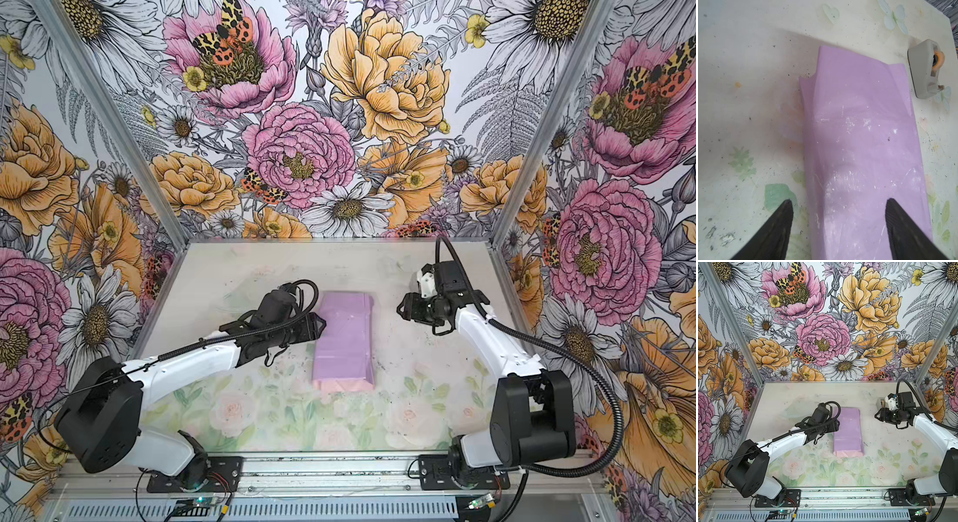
Lining my fingers up with the grey tape dispenser at (x=925, y=70) takes a sideways move of 19.8 centimetres right.
Looking down the gripper's axis, the fingertips are behind the grey tape dispenser at (x=925, y=70) by 28.3 centimetres.
To line the gripper up with the grey tape dispenser at (x=925, y=70) in its own frame, it must move 4.4 centimetres up.
